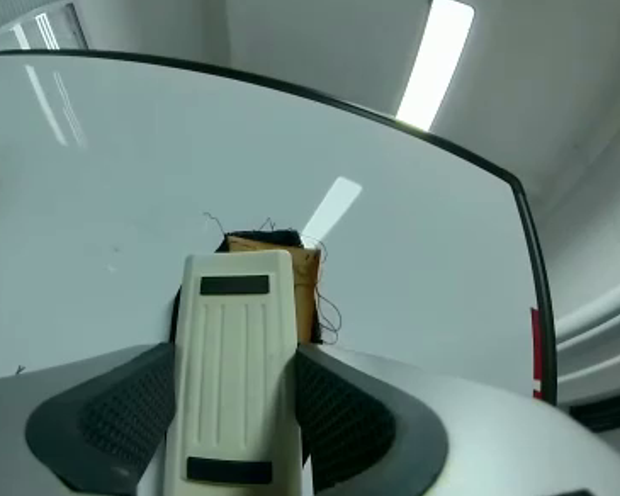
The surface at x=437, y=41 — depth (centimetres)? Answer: Somewhere near 94.9 cm.
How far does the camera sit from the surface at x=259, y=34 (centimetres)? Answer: Somewhere near 142.9 cm.
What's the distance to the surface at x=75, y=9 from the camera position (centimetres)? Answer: Its depth is about 59.7 cm.
